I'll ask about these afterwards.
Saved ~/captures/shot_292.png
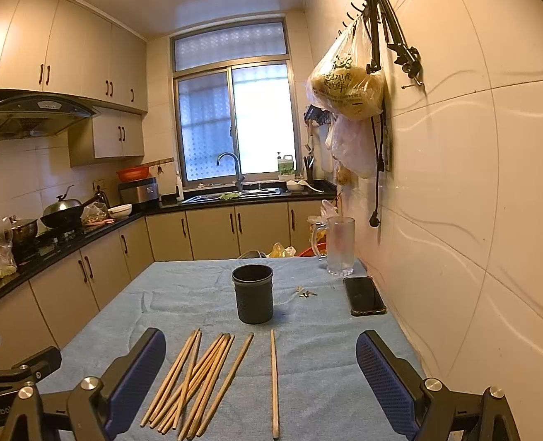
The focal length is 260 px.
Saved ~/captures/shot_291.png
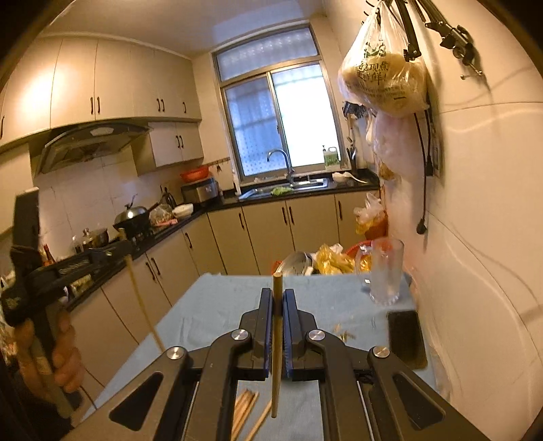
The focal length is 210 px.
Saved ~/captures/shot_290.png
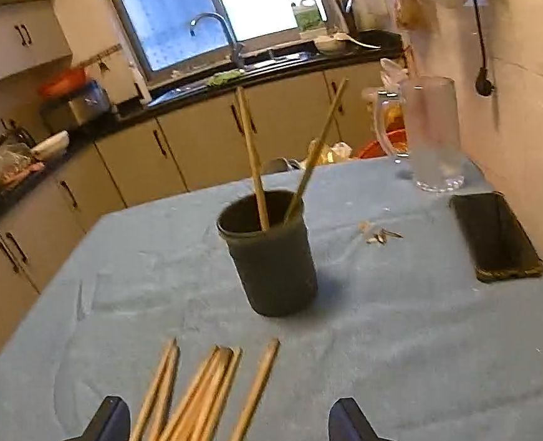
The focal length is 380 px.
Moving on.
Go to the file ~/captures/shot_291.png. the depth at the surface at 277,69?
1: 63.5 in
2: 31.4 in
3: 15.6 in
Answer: 1
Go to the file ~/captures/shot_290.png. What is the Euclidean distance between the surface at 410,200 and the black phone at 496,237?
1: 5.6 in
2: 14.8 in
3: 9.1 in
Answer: 1
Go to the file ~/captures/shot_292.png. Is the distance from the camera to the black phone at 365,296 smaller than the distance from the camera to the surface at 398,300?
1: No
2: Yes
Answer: 2
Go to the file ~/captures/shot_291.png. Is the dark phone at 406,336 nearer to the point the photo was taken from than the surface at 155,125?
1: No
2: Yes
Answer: 2
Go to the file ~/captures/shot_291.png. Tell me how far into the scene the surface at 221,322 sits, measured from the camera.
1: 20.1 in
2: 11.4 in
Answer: 1
